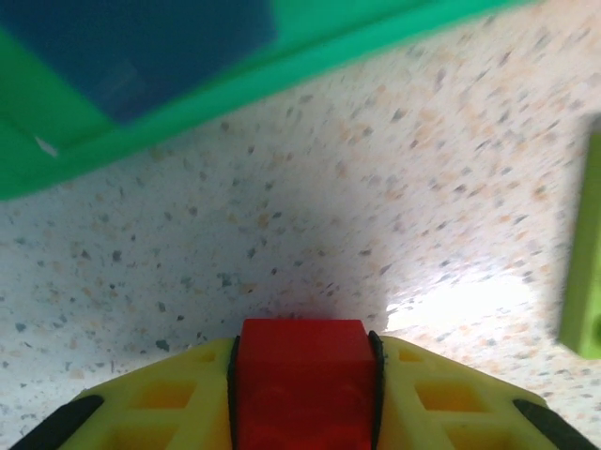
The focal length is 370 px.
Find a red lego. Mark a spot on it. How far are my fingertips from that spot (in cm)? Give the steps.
Where the fingertips would meet: pixel (305, 358), depth ~ 9.3 cm
Red lego: pixel (302, 385), depth ~ 7.5 cm
Forward = object depth - fingertip depth = 7.5 - 9.3 = -1.8 cm
Right of the fingertips ~ -0.1 cm
Down from the fingertips ~ -0.1 cm
Straight-line distance = sqrt(forward**2 + right**2 + down**2) = sqrt((-1.8)**2 + (-0.1)**2 + (-0.1)**2) = 1.8 cm
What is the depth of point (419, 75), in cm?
9.2
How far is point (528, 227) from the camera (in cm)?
10.3
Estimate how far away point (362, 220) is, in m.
0.10
